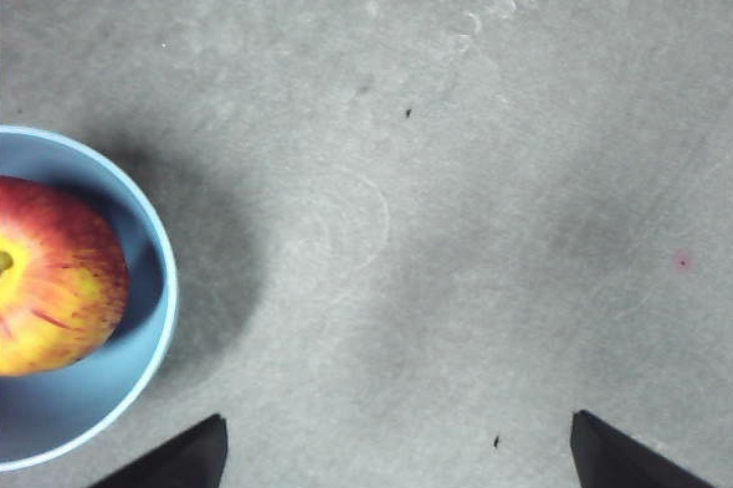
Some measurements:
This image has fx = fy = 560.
Does the left half of the photo contain less or more of the apple than the right half?
=> more
If the apple were shoved to the left across the picture, would it head toward the edge or the middle?
=> the edge
